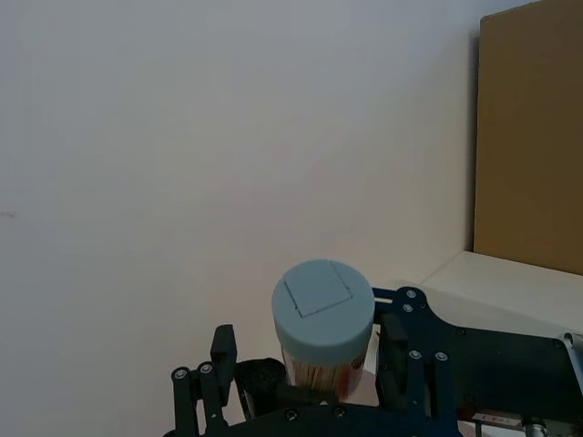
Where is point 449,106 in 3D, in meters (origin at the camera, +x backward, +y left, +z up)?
(-0.752, -0.329, 0.224)

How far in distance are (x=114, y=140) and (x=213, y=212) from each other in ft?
0.432

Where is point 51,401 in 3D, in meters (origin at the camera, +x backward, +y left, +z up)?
(-0.335, 0.228, -0.177)

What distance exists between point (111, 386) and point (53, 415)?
0.052 metres

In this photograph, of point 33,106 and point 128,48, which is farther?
point 128,48

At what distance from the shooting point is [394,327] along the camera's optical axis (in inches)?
6.85

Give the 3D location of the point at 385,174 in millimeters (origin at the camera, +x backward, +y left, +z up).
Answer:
(-636, -164, 69)

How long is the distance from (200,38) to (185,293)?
0.284 metres

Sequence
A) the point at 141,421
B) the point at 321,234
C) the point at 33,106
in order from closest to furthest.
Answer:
the point at 33,106, the point at 141,421, the point at 321,234

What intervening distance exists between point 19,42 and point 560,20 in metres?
0.826

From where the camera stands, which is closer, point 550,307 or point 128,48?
point 128,48

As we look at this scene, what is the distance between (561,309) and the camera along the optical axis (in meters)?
0.637

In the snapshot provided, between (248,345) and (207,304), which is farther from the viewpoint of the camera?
(248,345)

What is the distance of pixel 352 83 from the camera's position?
54.4cm

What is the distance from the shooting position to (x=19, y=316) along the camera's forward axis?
31.2 cm

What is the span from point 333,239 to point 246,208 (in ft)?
0.582

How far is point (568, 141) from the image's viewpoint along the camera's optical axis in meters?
0.689

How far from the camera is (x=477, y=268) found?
82.5 centimetres

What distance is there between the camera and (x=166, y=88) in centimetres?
37.0

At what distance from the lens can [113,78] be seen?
33.7 cm

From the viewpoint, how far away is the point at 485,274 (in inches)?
31.24

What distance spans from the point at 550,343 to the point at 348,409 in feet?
0.451

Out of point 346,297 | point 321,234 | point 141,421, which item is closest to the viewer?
point 346,297
